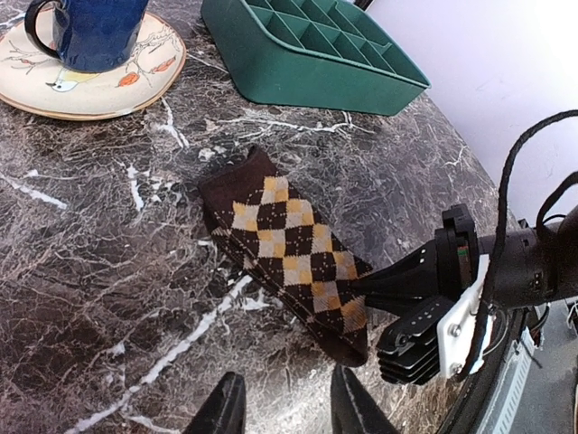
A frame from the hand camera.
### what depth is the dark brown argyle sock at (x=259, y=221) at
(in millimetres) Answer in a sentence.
Looking through the camera, the dark brown argyle sock at (x=259, y=221) is about 232 mm away.

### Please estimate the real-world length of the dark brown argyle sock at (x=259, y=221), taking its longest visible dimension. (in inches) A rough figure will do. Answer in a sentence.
Lengthwise, the dark brown argyle sock at (x=259, y=221) comes in at around 7 in.

